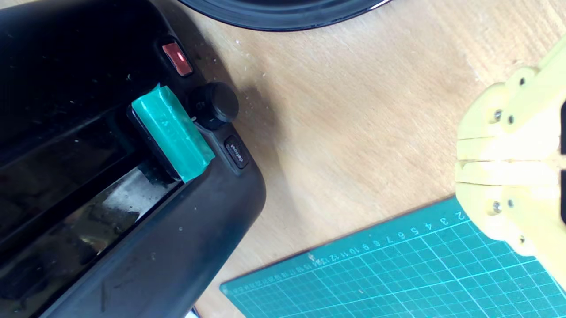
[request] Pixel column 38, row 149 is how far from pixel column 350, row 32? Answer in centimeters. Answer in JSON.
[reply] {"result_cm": 20.7}
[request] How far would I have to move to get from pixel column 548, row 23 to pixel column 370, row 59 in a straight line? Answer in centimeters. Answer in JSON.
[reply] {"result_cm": 10.6}
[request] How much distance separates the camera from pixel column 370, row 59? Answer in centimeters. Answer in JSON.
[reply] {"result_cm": 24.2}
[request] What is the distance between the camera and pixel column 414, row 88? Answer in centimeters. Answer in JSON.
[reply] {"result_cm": 23.9}
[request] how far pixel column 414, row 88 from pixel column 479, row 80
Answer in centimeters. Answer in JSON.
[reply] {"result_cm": 4.0}
